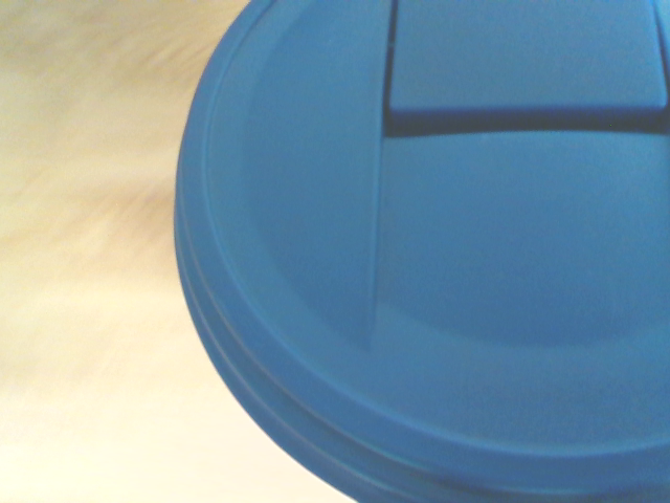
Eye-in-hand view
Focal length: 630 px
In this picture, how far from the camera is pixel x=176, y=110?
About 35.0 cm

